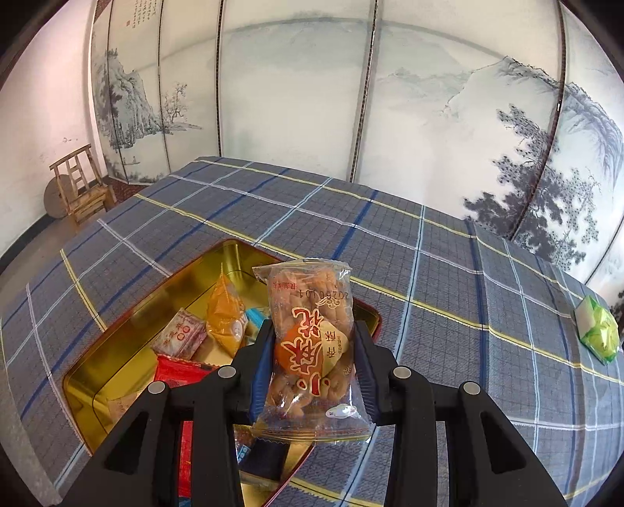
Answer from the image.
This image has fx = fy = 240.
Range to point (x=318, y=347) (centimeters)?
around 10.2 centimetres
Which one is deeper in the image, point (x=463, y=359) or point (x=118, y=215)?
point (x=118, y=215)
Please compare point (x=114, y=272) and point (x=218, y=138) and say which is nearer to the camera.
point (x=114, y=272)
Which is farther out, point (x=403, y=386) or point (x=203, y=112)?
point (x=203, y=112)
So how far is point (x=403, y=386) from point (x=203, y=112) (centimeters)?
around 98.1 centimetres
